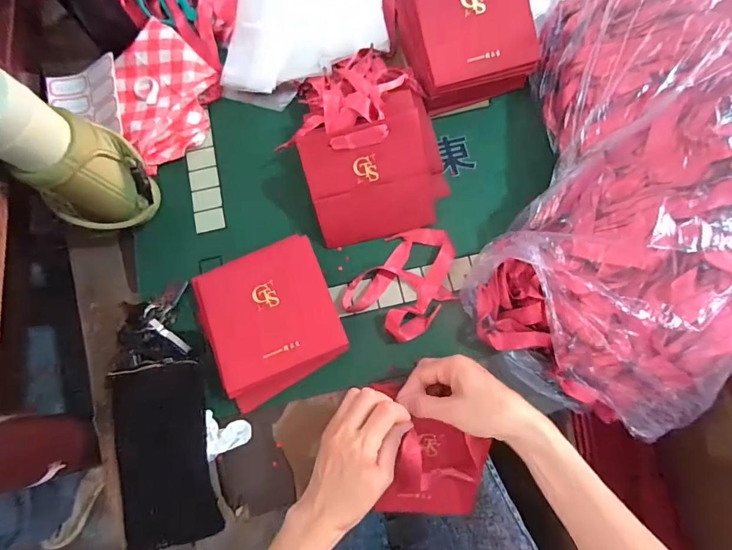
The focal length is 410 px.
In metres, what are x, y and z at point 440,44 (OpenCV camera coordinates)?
(0.092, -0.283, 0.511)

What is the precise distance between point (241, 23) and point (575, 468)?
697 millimetres

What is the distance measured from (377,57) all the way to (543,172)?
0.269 m

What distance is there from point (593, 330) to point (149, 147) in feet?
1.880

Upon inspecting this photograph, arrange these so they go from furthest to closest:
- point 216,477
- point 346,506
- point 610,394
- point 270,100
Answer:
1. point 270,100
2. point 216,477
3. point 610,394
4. point 346,506

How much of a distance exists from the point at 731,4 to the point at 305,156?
1.484ft

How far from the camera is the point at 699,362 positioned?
393 millimetres

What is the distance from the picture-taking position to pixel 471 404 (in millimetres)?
380

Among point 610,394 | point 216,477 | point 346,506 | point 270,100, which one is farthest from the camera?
point 270,100

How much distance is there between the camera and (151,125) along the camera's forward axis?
0.550 meters

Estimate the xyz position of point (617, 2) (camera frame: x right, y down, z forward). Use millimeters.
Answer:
(285, -308, 470)

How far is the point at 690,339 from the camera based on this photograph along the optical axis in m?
0.383

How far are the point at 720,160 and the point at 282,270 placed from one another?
0.455 m

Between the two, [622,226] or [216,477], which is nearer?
[622,226]

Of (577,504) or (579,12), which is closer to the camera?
(577,504)

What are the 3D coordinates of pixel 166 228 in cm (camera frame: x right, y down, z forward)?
(-26.0, -6.1, 54.0)

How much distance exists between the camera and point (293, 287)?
479 mm

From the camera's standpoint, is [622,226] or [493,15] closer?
[622,226]

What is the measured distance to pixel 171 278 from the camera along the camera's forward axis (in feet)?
1.707

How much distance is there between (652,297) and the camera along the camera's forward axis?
399mm

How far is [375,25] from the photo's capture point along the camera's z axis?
0.586 m

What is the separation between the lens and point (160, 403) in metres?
0.460

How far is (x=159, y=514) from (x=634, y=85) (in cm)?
67.9
